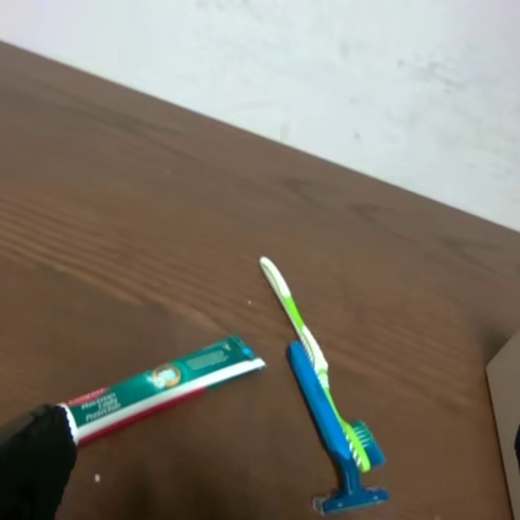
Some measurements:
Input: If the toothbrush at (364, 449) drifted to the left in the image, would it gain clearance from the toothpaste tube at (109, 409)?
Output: no
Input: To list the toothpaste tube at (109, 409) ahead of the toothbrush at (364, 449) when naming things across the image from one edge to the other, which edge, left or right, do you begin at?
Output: left
